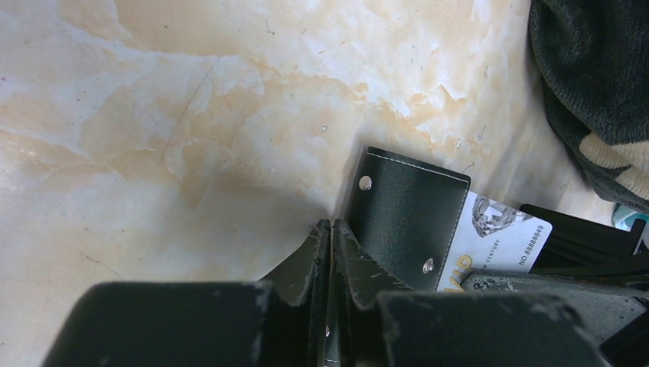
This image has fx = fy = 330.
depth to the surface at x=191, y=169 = 111 millimeters
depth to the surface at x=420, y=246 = 172 millimeters
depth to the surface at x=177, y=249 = 115 millimeters
